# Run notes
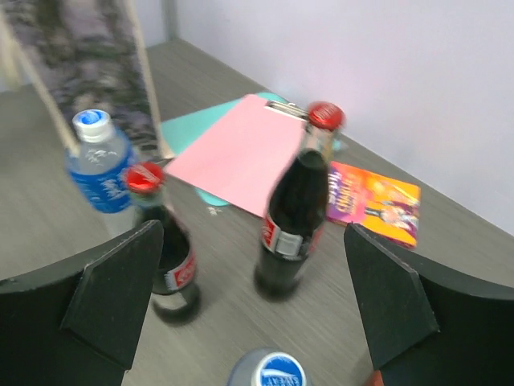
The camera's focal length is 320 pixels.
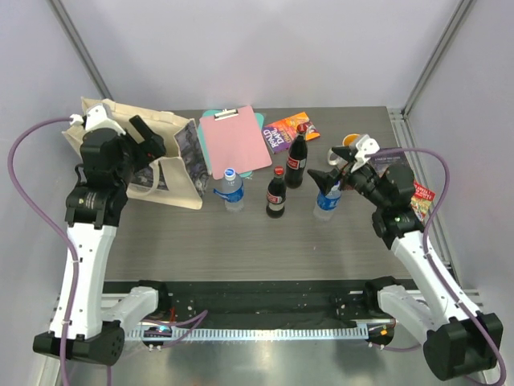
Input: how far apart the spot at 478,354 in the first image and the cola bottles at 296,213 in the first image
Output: 21.7 cm.
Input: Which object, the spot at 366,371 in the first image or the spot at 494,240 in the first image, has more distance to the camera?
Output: The spot at 494,240 in the first image.
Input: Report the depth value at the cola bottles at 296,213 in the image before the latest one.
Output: 27.9 cm.
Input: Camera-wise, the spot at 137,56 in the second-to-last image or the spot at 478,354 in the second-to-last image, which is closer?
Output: The spot at 478,354 in the second-to-last image.
